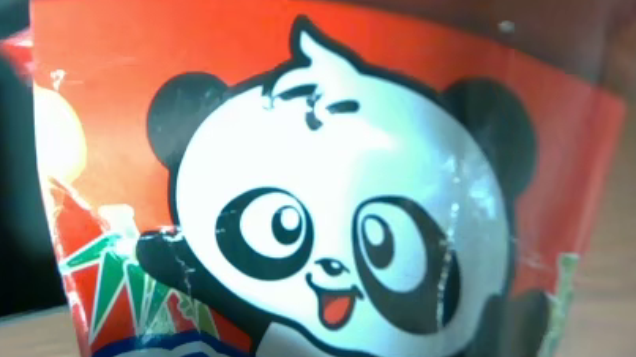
Query: Does the camera see point <389, 307> from a shorter distance than point <32, 308>? (Y/N)
Result: Y.
Query: What distance is point <586, 308> from the camera at?
Result: The camera is 277 millimeters from point <586, 308>.
Query: Looking at this photo, what's the depth of point <575, 281>?
Result: Its depth is about 279 millimeters.
Query: What's the camera depth reading for point <18, 338>?
Result: Looks like 347 millimeters.
Query: Please report the distance between the lens and point <587, 337>.
Result: Roughly 276 millimeters.
Query: Can you tell how far point <51, 326> is from the camera?
Result: 342 millimeters from the camera.
